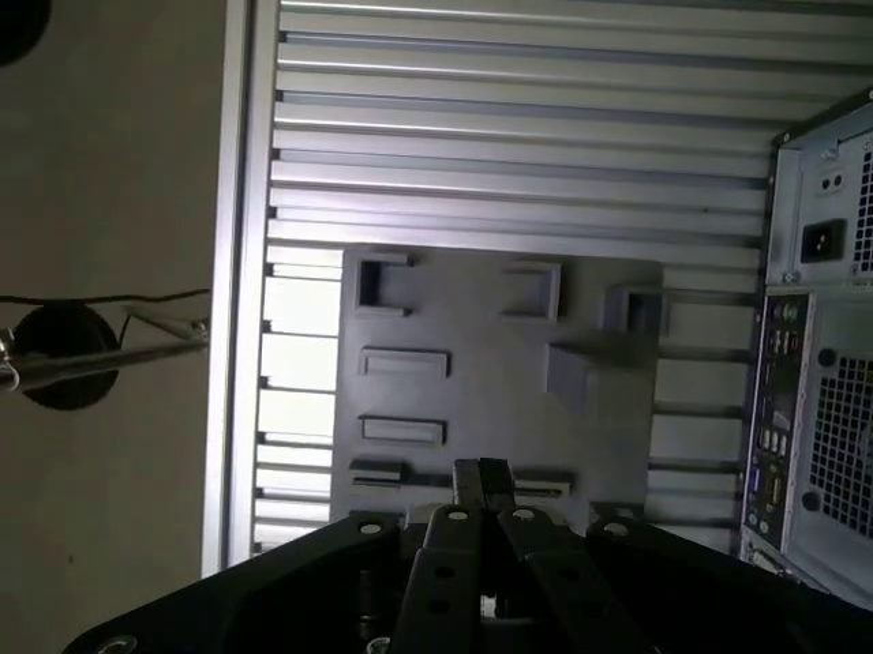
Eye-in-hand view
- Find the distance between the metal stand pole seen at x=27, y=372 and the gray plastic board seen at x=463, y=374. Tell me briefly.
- Looks like 392 mm.
